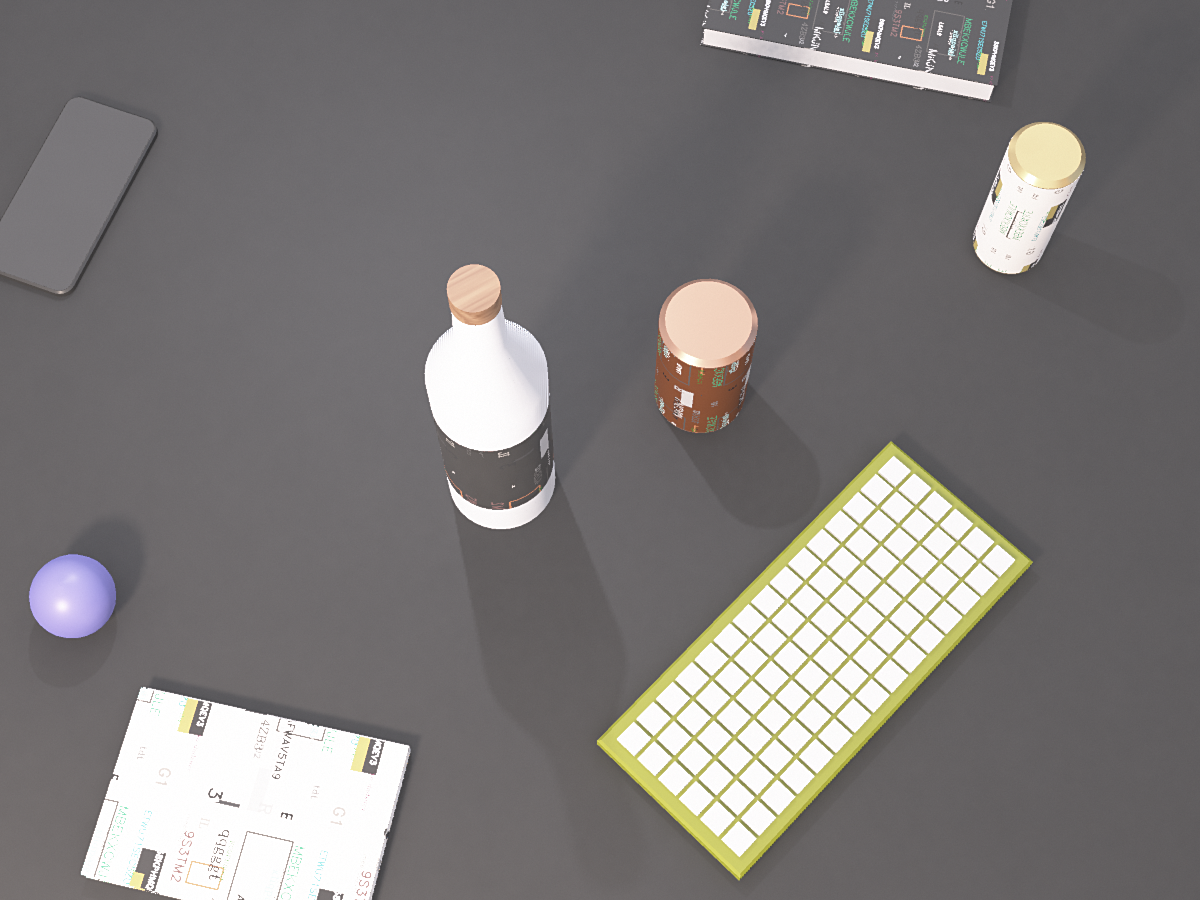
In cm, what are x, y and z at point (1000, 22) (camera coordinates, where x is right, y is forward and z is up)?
(31.2, 139.0, 33.3)

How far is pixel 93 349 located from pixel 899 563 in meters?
0.605

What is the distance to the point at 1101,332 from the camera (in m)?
1.319

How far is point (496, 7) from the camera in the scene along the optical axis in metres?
1.426

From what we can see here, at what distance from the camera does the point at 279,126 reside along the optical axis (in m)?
1.386

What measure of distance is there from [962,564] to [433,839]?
0.406 metres

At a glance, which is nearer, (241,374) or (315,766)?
(315,766)

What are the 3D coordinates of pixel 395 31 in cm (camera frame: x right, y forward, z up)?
(-16.2, 141.7, 33.2)

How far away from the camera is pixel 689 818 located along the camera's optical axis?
46.23 inches

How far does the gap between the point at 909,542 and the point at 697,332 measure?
0.704 feet

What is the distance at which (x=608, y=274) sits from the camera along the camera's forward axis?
52.66 inches

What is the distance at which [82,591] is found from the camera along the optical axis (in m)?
1.192

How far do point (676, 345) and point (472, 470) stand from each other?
0.158m

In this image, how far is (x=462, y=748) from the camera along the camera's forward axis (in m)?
1.206

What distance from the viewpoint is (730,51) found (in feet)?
4.625

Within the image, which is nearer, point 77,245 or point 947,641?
point 947,641

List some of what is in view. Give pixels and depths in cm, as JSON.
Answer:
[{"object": "keyboard", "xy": [813, 658], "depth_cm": 121.3}, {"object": "can", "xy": [704, 354], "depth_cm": 117.9}]

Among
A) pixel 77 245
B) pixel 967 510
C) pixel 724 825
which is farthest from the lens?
pixel 77 245
